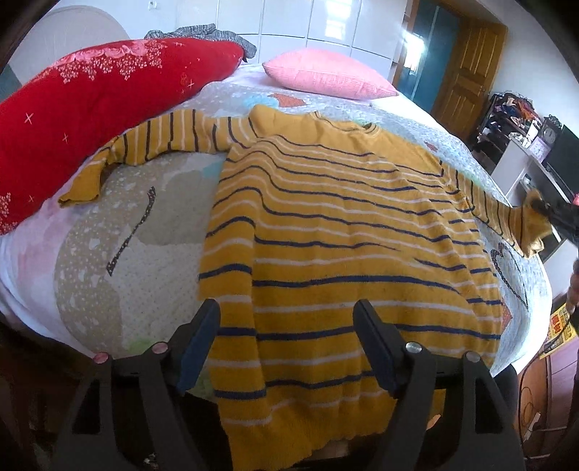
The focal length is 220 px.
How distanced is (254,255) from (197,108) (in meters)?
0.440

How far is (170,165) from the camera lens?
0.907ft

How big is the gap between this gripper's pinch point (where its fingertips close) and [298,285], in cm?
4.2

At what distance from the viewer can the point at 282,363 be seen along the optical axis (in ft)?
0.470

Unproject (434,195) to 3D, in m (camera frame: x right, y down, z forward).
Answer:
(0.228, -0.073, 0.285)

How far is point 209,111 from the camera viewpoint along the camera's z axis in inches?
16.39

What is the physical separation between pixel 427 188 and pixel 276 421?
36.0 cm

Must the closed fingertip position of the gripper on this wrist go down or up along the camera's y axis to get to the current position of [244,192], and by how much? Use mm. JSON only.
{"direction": "up", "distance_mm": 83}

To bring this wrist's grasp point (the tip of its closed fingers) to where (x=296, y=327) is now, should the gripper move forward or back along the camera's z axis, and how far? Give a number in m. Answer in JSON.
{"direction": "forward", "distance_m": 0.024}

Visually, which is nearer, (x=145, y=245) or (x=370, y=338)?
(x=370, y=338)

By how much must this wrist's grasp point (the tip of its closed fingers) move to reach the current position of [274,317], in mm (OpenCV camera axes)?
(-9, 20, 27)

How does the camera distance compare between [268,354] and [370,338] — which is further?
[268,354]

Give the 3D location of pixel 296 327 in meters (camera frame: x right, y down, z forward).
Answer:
(0.007, 0.062, 0.155)

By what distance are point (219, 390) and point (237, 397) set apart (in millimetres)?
13

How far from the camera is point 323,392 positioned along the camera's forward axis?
0.447ft

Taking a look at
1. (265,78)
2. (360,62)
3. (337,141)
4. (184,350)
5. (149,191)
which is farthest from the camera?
(265,78)

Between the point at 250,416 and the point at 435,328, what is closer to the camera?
the point at 250,416

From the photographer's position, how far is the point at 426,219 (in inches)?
9.85

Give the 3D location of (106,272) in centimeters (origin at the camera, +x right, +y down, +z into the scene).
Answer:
(-17.7, 3.0, 16.4)

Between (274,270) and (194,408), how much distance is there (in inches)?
5.17

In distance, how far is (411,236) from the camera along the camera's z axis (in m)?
0.228

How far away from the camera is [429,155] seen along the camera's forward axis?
387 millimetres

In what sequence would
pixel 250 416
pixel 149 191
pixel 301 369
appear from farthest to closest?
pixel 149 191 → pixel 301 369 → pixel 250 416

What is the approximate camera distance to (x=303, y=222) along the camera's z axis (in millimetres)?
219

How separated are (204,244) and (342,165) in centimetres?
22.4

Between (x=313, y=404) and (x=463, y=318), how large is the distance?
6.36 inches

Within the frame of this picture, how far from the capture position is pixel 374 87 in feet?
1.761
